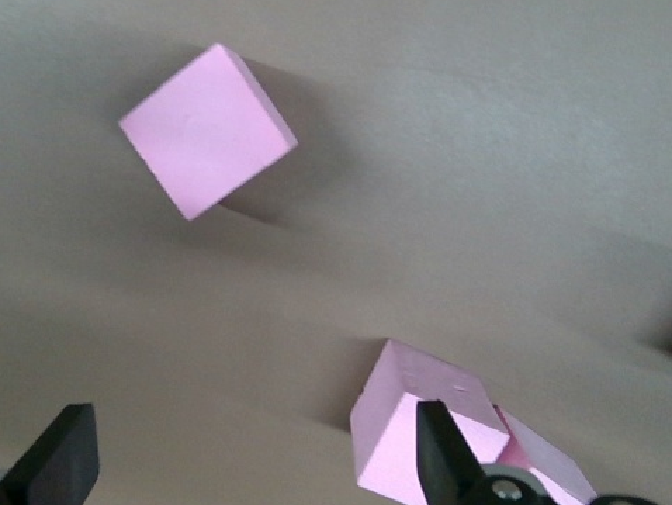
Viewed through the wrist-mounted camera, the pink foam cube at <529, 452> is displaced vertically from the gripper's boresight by 3 in down.
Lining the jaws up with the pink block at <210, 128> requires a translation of 1 in left and 3 in up.
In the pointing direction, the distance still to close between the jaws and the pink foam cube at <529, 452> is 5 in.
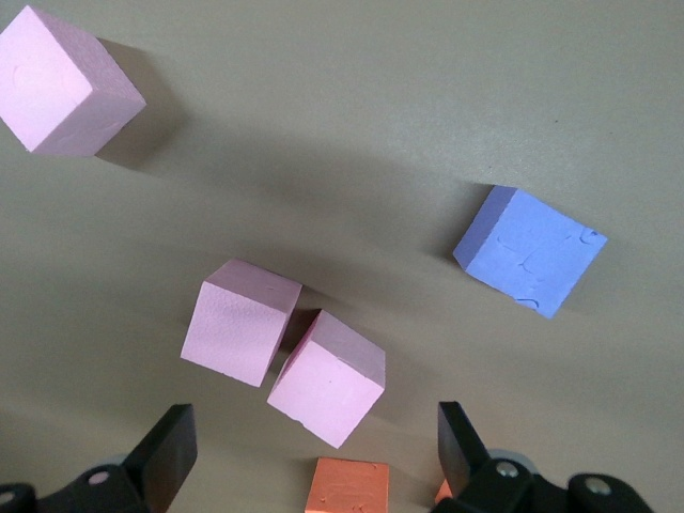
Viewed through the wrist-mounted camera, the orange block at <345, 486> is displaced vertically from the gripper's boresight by 6 in down.
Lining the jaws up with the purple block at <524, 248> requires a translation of 5 in right and 2 in up.
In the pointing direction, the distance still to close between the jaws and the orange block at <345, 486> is 6 in.
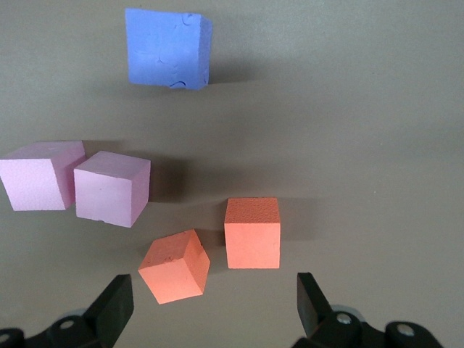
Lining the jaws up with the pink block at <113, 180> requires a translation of 4 in left and 2 in up.
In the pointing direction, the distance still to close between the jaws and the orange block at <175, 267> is 6 in.
